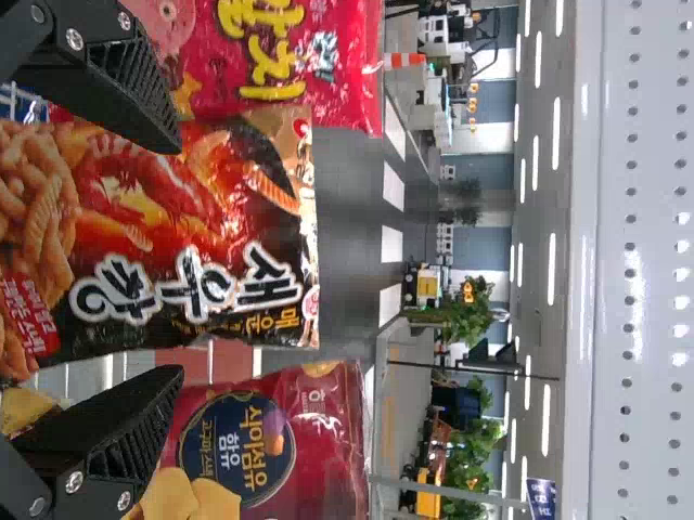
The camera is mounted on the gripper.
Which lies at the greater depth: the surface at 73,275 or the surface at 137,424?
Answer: the surface at 73,275
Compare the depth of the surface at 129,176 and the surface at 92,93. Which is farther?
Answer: the surface at 129,176
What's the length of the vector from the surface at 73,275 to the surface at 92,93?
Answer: roughly 171 mm
